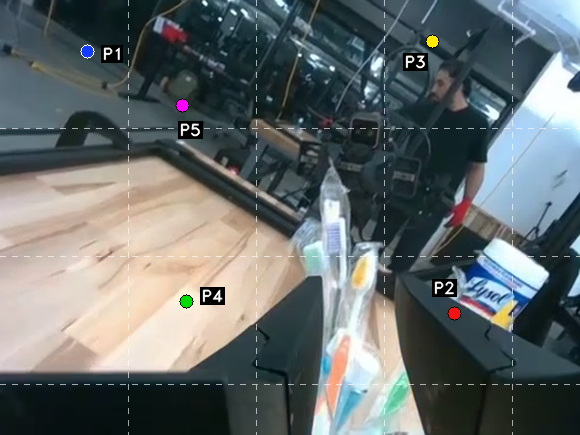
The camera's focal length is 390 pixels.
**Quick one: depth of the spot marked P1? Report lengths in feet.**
Approximately 16.5ft.

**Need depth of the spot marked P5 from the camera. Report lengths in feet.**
About 16.8ft.

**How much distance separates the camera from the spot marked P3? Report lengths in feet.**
Somewhere near 15.5ft.

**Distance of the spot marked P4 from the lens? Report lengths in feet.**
About 1.4ft.

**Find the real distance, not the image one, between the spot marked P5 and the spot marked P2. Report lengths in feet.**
Around 17.8ft.

